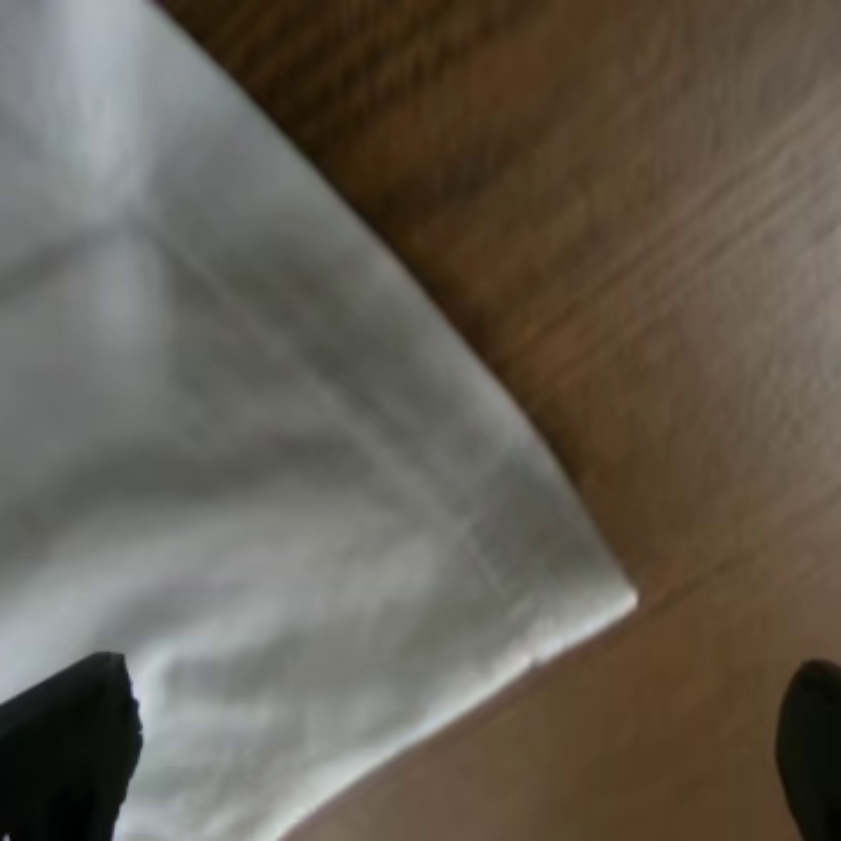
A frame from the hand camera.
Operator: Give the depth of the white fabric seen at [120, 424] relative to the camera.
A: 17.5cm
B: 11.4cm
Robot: B
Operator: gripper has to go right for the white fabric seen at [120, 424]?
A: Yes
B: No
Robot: B
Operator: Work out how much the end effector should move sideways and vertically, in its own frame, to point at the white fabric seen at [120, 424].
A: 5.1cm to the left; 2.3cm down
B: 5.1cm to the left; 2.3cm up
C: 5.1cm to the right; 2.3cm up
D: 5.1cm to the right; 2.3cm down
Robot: B
